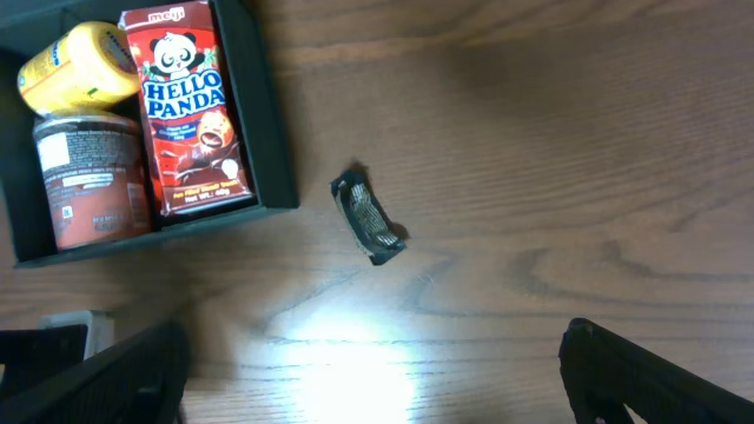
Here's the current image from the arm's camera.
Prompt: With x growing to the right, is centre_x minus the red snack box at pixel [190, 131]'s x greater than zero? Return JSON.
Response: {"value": "yes"}

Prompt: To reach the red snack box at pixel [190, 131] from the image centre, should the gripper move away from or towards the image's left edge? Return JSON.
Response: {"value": "towards"}

